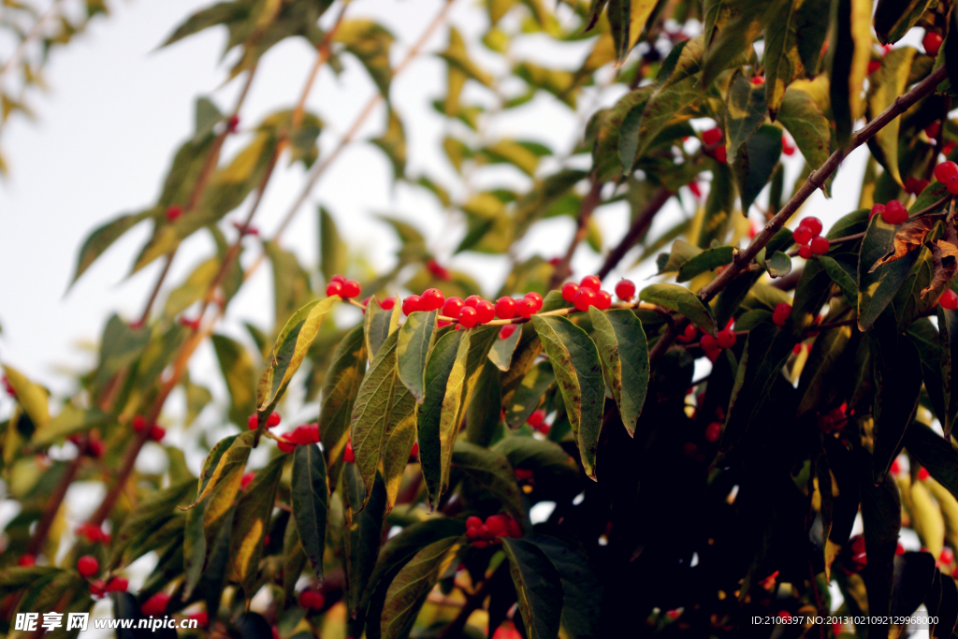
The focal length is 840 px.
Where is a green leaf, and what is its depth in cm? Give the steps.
Location: (383, 416)
Endpoints: (359, 509), (394, 330)
Size in the image = √((394 - 359)² + (509 - 330)²) = 182 px
True size ≈ 5.3 cm
Depth = focal length × true size / size in the image = 840 × 5.3 / 182 = 24.5 cm
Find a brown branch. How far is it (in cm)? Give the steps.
Location: (801, 197)
Endpoints: (648, 355), (942, 68)
Size in the image = √((942 - 648)² + (355 - 68)²) = 411 px
True size ≈ 12.0 cm
Depth = focal length × true size / size in the image = 840 × 12.0 / 411 = 24.5 cm
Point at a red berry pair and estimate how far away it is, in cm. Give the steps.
Location: (490, 530)
Endpoints: (466, 532), (519, 527)
Size in the image = √((519 - 466)² + (532 - 527)²) = 53 px
True size ≈ 1.9 cm
Depth = focal length × true size / size in the image = 840 × 1.9 / 53 = 30.1 cm
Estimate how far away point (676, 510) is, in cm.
29.9
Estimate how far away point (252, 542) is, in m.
0.30
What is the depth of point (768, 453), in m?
0.30
